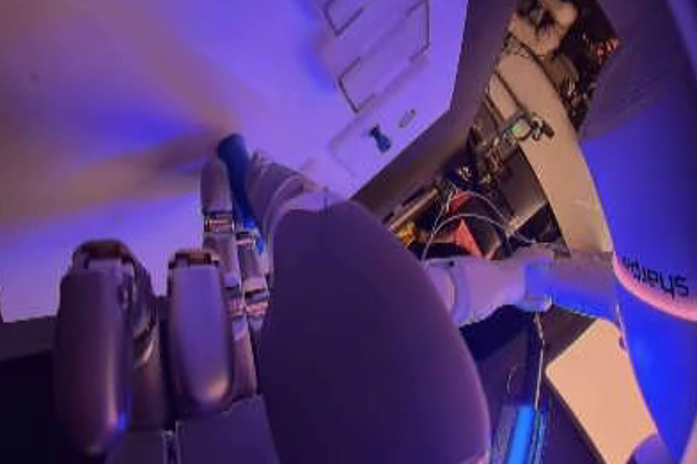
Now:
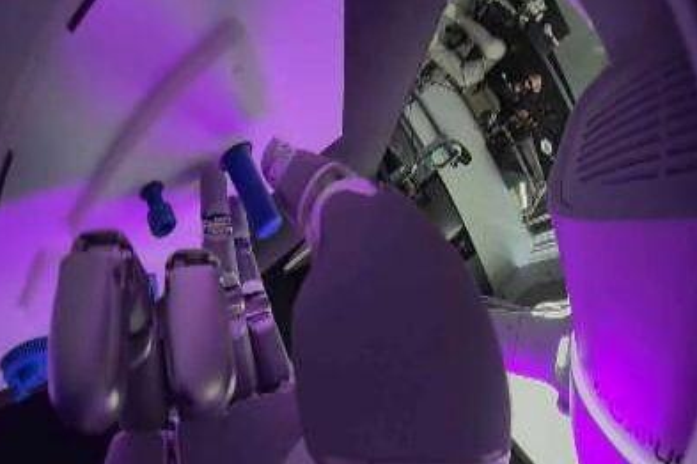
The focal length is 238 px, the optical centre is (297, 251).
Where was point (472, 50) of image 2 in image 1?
[544, 15]
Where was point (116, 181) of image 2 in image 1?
[364, 119]
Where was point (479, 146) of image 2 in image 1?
[561, 117]
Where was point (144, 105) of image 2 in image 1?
[388, 85]
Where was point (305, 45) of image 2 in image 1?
[443, 59]
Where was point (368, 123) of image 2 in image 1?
[464, 99]
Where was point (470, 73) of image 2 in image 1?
[545, 40]
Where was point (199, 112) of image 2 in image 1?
[403, 91]
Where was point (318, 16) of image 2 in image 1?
[450, 46]
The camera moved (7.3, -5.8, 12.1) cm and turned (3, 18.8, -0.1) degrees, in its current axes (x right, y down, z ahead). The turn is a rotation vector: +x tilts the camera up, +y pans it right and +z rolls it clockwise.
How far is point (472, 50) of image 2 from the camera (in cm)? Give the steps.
Match in image 1: (544, 15)
Lens distortion: too large to triangulate
Depth by eye ≈ 147.0 cm
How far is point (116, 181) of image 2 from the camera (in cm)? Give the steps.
Match in image 1: (364, 119)
Lens distortion: too large to triangulate
Depth by eye ≈ 8.4 cm
